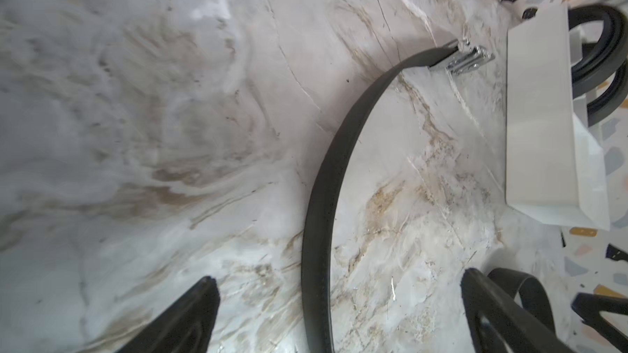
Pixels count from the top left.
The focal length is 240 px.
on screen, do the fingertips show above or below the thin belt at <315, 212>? below
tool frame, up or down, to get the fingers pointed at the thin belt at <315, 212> down
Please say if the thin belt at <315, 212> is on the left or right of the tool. left
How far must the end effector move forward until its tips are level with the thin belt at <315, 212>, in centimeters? 6.7
